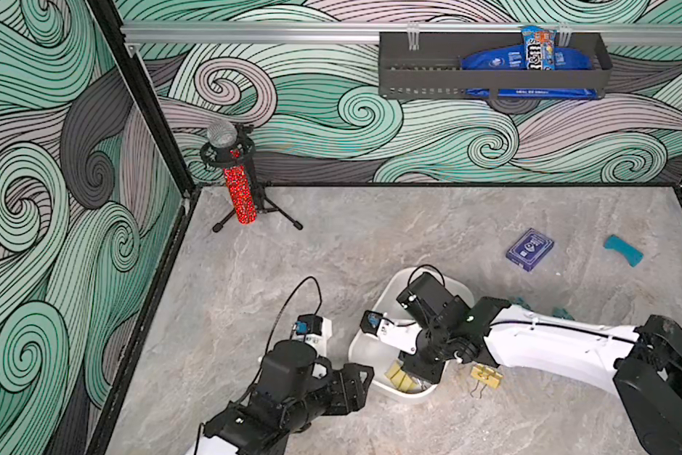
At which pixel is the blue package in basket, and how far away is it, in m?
(540, 51), 0.918 m
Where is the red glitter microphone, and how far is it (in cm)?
(242, 201), 104.7 cm
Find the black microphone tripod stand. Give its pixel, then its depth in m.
(240, 155), 0.955 m
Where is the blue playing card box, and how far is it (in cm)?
(527, 251), 109.0 cm
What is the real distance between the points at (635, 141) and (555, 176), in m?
0.19
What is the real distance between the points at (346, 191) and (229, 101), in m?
0.32
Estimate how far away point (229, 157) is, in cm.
96.1
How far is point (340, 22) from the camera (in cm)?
97.3
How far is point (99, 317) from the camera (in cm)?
94.8
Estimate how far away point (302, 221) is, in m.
1.17
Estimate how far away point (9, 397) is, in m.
0.73
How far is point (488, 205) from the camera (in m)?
1.20
